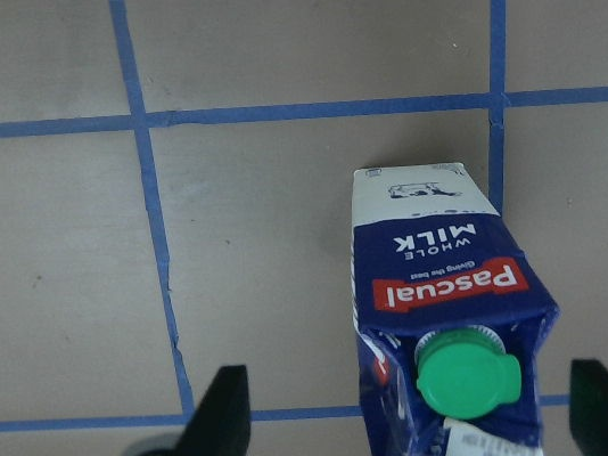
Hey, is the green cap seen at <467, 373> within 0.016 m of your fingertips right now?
no
